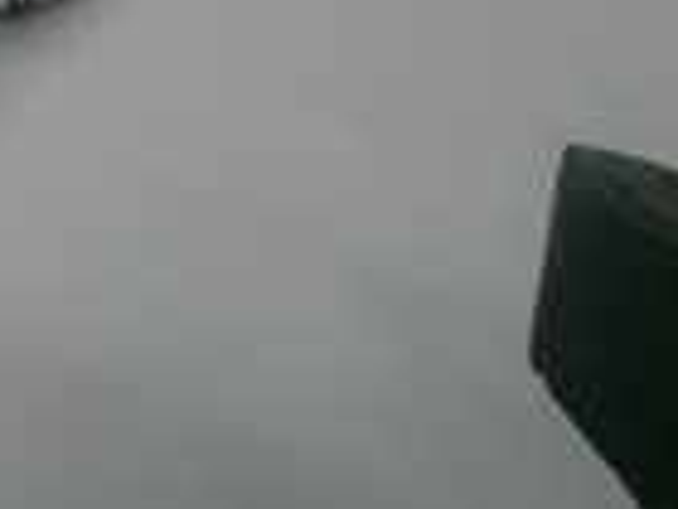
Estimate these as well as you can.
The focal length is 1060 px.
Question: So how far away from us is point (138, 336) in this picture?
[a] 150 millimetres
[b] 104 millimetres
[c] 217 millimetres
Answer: [a]

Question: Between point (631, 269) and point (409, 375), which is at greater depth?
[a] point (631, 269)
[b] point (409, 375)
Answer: [b]

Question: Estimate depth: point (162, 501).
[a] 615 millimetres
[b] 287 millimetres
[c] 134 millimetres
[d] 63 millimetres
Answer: [c]

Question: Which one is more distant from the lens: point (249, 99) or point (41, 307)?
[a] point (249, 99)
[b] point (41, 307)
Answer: [a]

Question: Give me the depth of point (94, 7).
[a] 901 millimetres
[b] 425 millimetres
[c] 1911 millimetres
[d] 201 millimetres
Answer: [d]

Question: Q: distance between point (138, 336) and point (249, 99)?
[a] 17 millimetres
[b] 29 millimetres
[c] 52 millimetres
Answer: [c]

